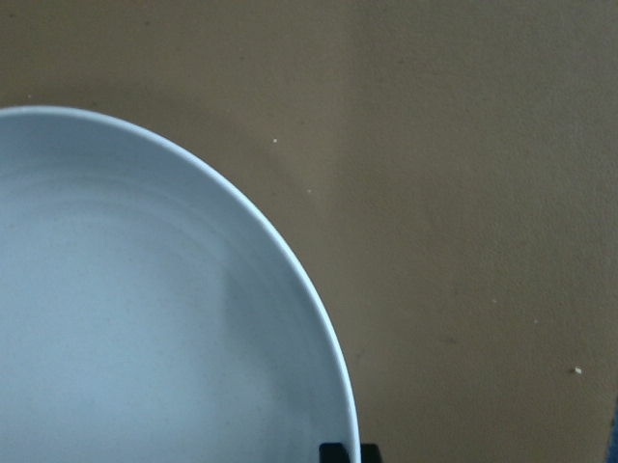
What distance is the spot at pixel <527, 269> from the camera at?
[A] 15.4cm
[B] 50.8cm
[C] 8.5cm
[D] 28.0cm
A
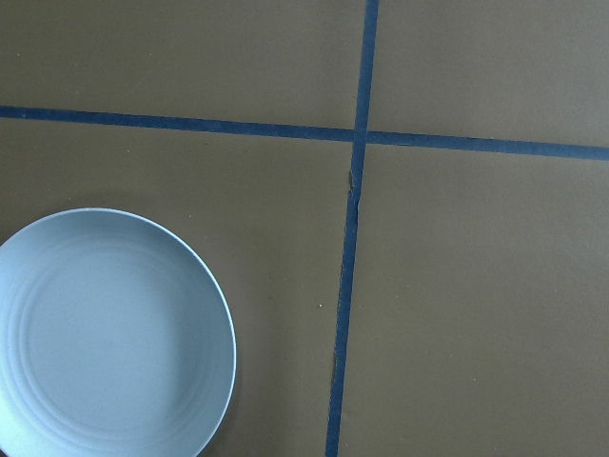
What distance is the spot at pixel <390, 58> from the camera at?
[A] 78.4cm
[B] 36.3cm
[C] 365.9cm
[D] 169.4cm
B
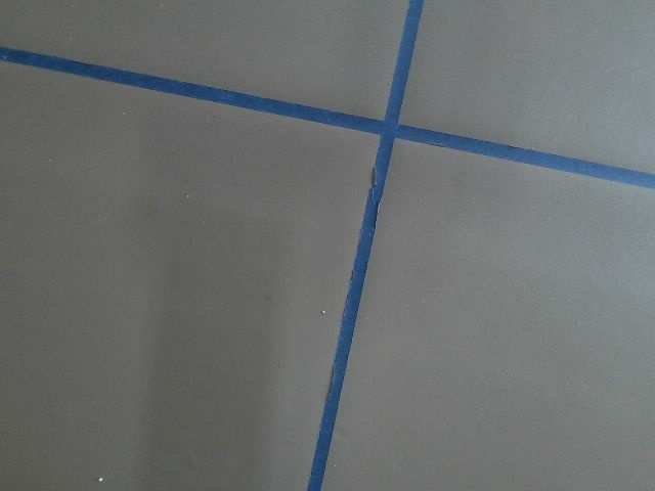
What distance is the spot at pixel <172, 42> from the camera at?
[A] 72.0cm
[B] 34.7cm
B
